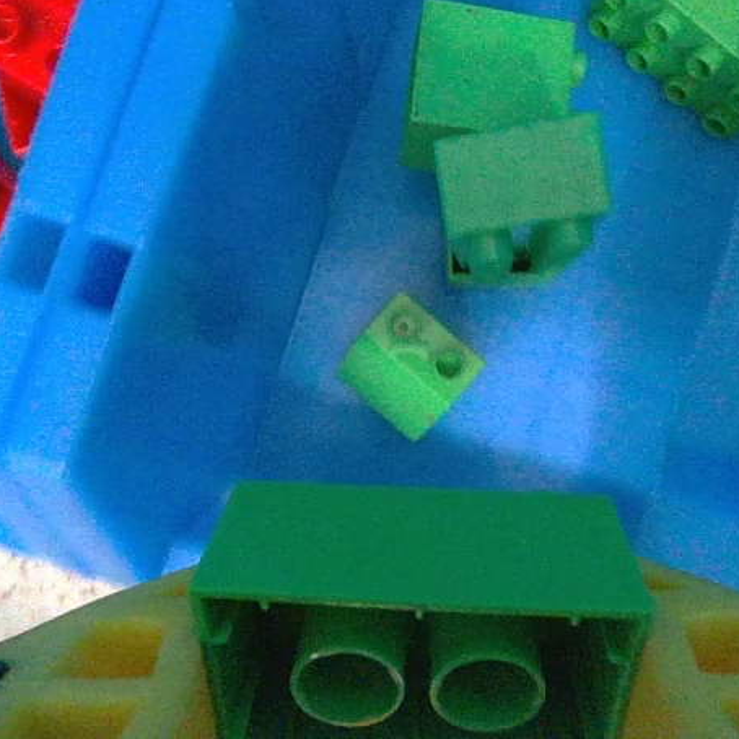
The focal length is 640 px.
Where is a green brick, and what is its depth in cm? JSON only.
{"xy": [494, 70], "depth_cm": 15.1}
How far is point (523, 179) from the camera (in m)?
0.118
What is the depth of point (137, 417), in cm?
10.8
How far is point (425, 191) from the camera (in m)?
0.205
